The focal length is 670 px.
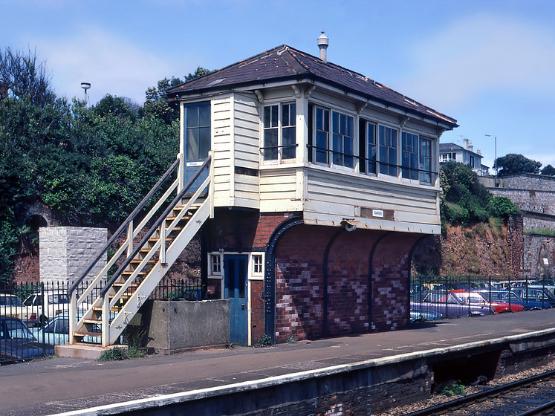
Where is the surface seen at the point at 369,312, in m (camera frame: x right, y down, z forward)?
(2.64, 3.00, 19.24)

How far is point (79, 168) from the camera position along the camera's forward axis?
31422 mm

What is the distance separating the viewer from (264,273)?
1584cm

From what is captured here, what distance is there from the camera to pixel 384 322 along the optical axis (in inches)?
785

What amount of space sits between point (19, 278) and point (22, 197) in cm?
350

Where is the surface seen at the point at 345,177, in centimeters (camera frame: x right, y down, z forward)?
(173, -77, 1711)

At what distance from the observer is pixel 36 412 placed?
8128 millimetres

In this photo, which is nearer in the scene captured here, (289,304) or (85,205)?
(289,304)

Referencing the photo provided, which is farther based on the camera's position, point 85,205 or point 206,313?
point 85,205

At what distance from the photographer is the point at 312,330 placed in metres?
17.1

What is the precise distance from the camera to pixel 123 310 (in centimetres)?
1368

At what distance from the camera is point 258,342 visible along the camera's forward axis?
15.8 m

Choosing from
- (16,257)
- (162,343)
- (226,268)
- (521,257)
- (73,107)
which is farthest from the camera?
(521,257)

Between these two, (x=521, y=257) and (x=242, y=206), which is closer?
(x=242, y=206)

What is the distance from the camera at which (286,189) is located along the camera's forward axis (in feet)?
51.9

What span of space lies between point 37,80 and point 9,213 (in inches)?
640

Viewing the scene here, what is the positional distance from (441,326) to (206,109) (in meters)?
10.8

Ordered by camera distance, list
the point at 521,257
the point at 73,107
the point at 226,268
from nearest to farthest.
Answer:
the point at 226,268 < the point at 73,107 < the point at 521,257

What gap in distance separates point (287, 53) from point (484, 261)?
36.8m

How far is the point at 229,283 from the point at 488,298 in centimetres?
1795

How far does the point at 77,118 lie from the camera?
1332 inches

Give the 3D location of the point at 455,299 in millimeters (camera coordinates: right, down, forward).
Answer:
(7201, 3721, 27184)

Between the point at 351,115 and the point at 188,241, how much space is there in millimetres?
5632
